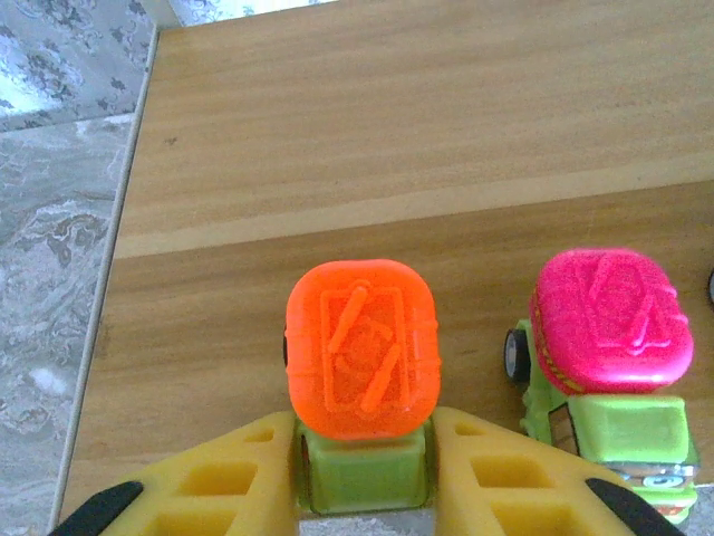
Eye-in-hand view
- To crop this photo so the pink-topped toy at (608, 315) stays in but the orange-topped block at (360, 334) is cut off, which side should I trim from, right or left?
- left
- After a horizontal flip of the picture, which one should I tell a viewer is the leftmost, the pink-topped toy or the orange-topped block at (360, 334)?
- the pink-topped toy
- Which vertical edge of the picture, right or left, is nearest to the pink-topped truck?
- right
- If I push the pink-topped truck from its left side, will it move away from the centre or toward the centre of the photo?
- away from the centre
